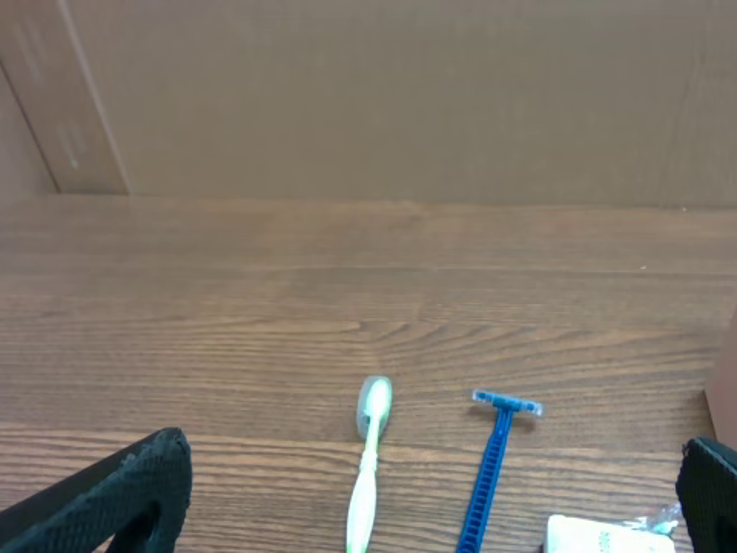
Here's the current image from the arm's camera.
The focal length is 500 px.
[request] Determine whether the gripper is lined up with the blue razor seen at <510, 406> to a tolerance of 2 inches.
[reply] no
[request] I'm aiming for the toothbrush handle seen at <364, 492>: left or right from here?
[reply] left
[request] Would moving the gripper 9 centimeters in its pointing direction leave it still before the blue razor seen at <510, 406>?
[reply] yes
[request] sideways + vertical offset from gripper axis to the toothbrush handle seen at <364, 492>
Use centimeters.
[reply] left: 3.8 and down: 14.0
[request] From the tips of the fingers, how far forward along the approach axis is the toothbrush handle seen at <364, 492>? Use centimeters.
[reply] 11.1
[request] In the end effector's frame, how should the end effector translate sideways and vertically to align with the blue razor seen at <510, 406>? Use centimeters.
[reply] right: 4.4 and down: 13.4
